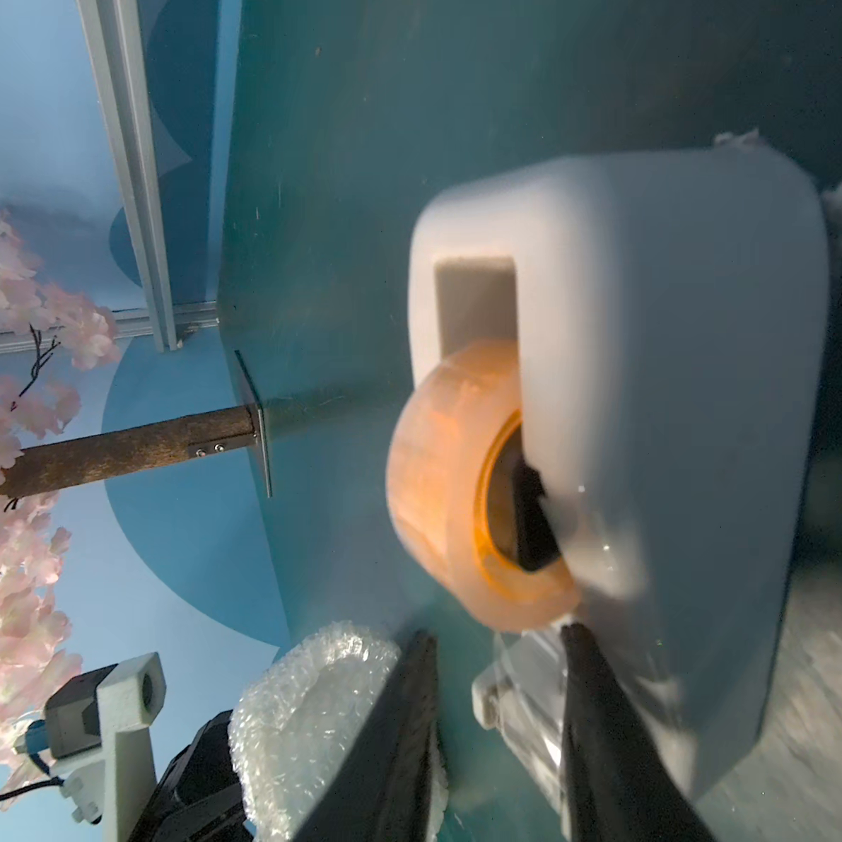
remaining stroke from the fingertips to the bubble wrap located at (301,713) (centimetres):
8.9
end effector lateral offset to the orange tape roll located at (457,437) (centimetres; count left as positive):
0.4
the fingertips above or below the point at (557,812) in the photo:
above
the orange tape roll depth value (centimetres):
7.0
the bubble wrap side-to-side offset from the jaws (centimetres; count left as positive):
9.4
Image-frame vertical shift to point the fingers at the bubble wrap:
down
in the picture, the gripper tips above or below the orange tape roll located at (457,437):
below
